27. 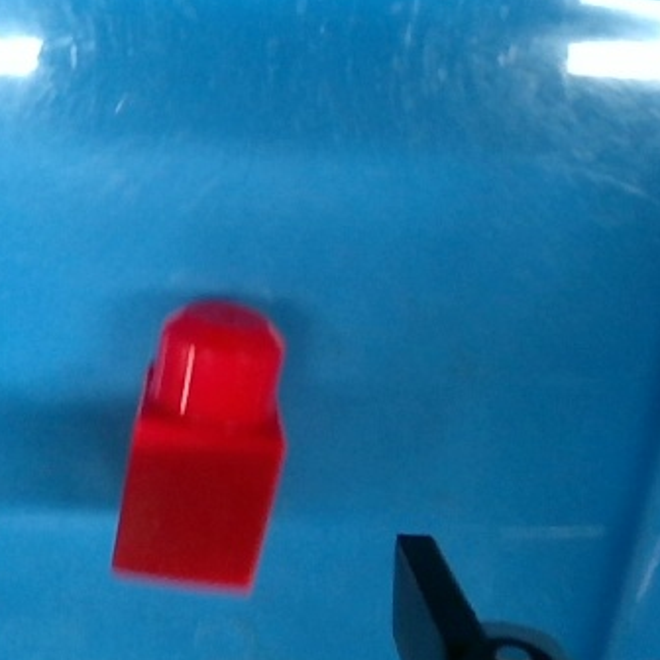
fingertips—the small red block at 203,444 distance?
3.6 cm
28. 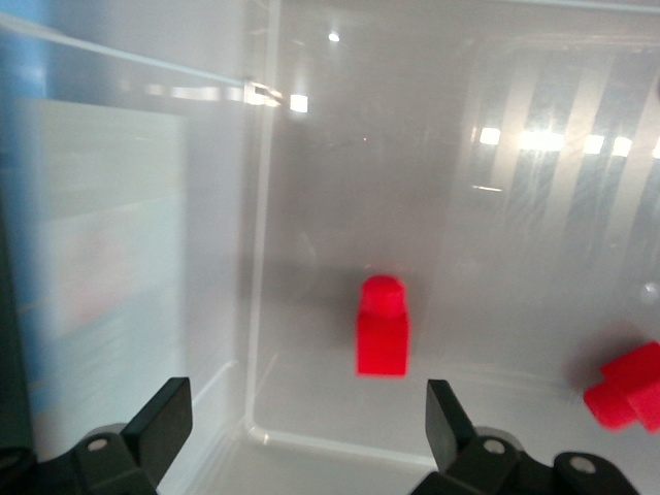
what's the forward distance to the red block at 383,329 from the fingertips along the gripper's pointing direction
6.7 cm
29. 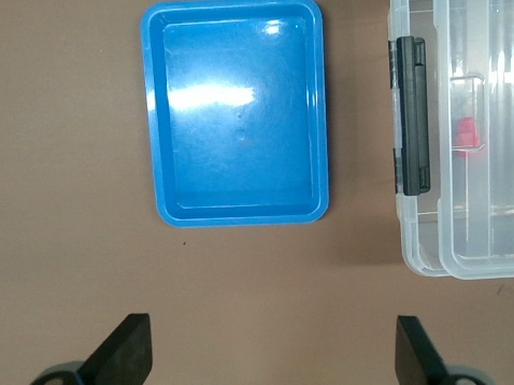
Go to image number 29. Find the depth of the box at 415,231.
48.2 cm
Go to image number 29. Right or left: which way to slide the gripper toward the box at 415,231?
right
